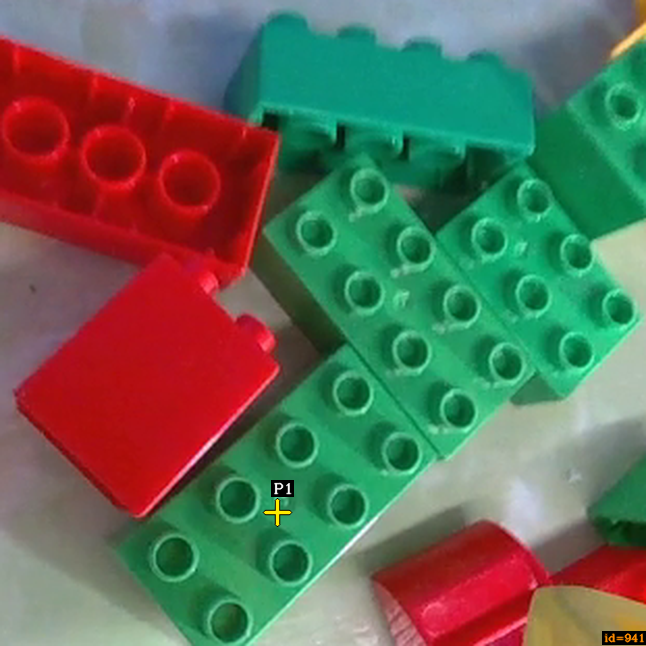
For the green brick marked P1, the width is 1.2 in.
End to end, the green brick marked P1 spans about 2.5 in.
